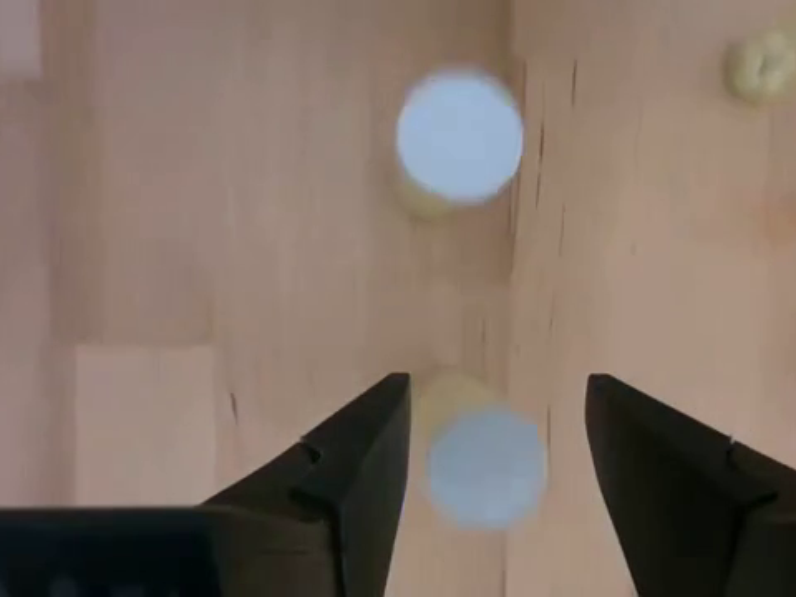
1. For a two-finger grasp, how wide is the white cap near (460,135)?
3.0 centimeters
